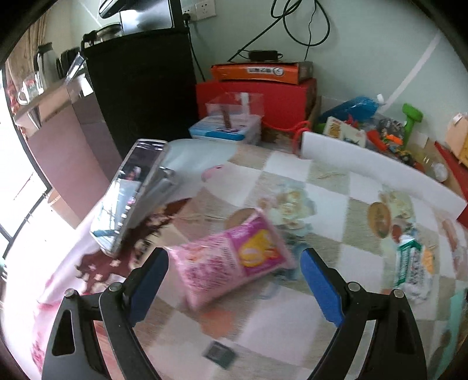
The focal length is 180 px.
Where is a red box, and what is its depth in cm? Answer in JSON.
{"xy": [288, 104], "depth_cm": 34.4}
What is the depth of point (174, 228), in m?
0.17
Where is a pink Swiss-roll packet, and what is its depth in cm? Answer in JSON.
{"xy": [215, 264], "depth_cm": 13.4}
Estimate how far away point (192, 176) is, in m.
0.27
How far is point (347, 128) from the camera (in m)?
0.32
